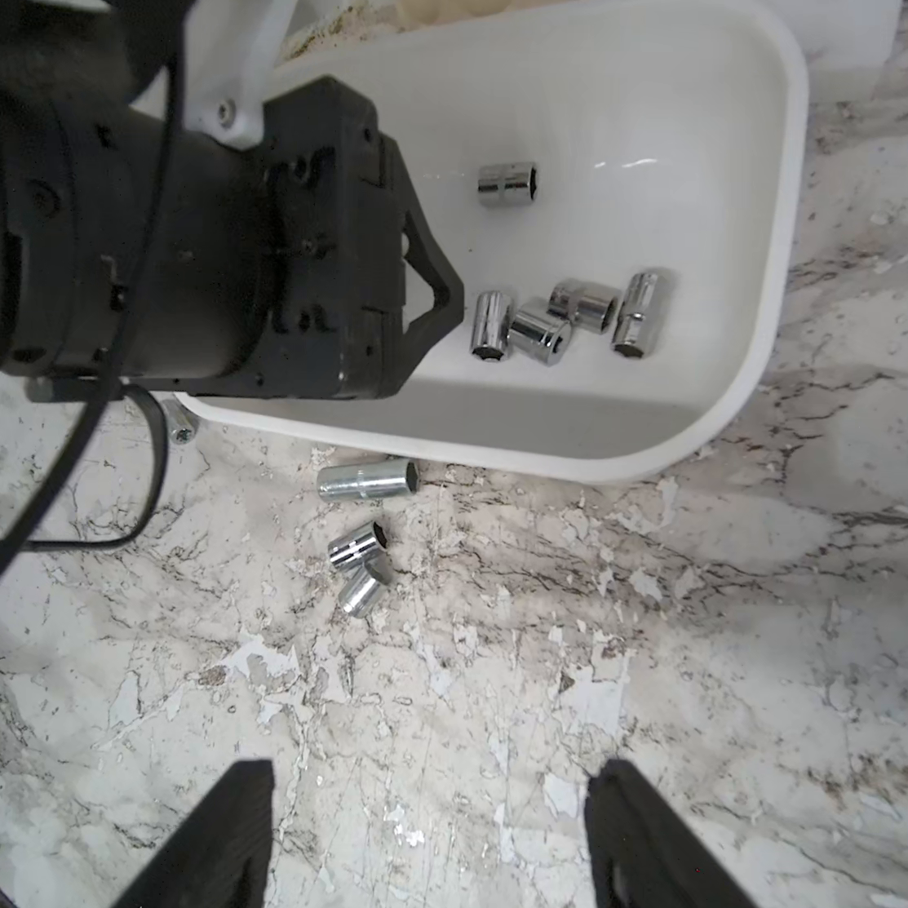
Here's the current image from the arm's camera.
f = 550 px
the long chromed steel socket offset from the jaw tips along pointing direction - 17 cm.
the long chromed steel socket lateral side relative to the gripper - Left.
